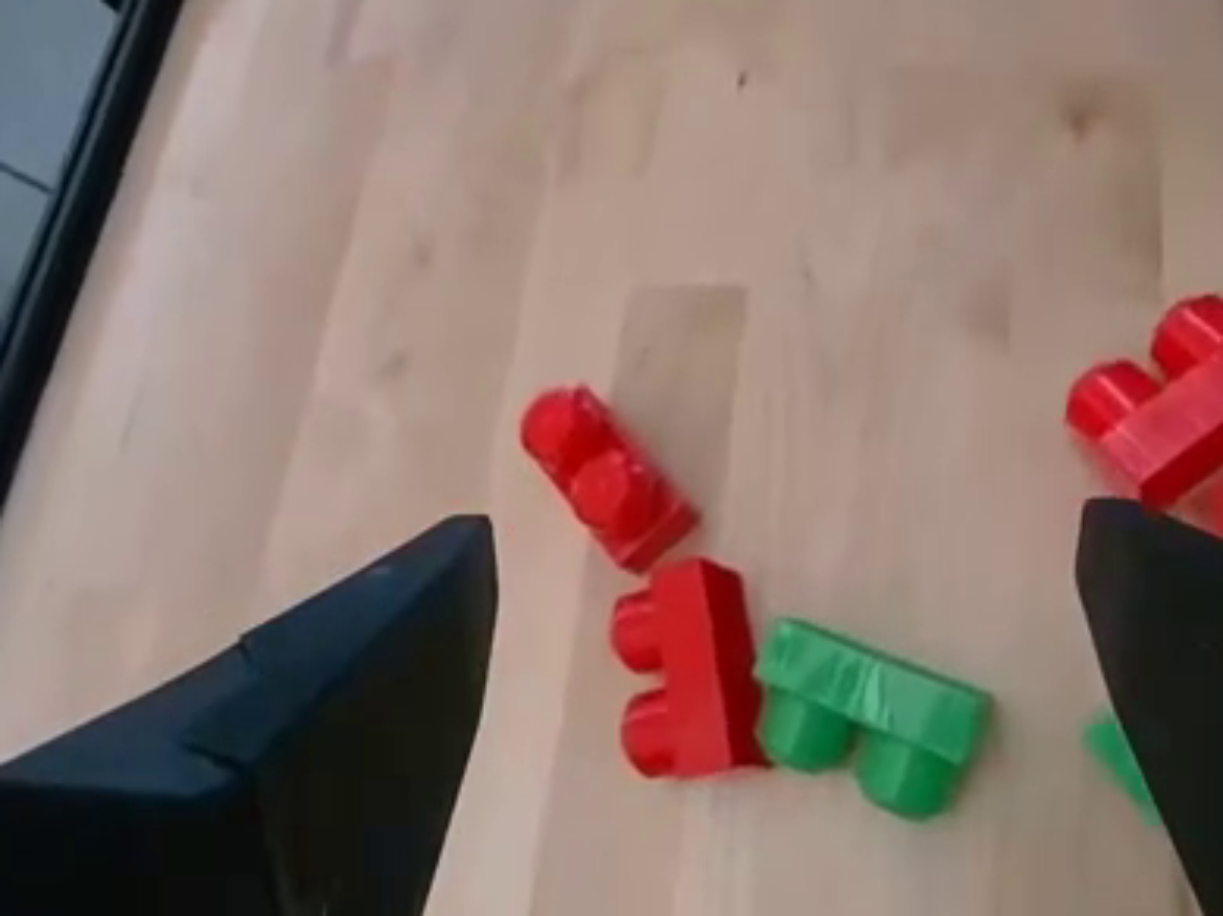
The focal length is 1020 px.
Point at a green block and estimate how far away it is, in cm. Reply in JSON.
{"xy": [848, 694], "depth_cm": 28.4}
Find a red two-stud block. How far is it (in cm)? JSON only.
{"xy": [1171, 431], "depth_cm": 28.0}
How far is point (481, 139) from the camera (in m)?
0.447
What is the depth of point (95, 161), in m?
0.514
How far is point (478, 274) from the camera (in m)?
0.421
